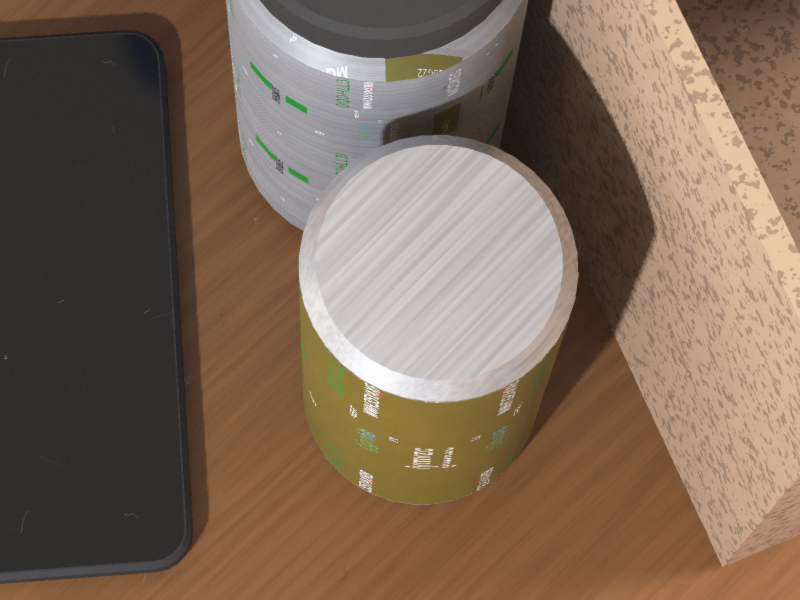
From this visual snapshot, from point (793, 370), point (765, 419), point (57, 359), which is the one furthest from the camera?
point (57, 359)

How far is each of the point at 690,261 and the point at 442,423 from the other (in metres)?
0.07

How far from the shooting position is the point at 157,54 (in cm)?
70.9

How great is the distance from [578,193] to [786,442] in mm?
128

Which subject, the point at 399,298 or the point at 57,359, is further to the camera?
the point at 57,359

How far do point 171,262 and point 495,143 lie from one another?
0.10 meters

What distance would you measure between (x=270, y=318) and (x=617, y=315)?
98mm

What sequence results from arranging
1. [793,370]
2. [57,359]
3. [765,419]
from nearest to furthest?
[793,370]
[765,419]
[57,359]

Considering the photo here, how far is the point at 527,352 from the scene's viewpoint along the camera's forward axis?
0.57 meters

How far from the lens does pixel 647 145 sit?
58.5 cm

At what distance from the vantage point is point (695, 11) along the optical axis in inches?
28.47

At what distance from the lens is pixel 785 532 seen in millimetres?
663

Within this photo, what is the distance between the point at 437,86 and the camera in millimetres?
585

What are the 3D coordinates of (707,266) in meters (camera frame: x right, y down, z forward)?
(0.072, -0.008, 0.575)

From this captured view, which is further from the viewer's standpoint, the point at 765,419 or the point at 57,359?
the point at 57,359

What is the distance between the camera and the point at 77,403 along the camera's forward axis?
0.68 metres

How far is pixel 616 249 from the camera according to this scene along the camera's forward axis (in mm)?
655

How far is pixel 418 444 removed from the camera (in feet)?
2.00

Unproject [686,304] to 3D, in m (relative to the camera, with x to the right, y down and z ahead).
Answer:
(0.071, 0.001, 0.607)

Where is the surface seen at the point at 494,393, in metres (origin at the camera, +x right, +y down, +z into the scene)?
(0.022, 0.022, 0.571)

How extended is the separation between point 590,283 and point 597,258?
0.02 metres

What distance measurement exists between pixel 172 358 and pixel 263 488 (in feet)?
0.14

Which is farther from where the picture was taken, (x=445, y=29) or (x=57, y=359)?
(x=57, y=359)
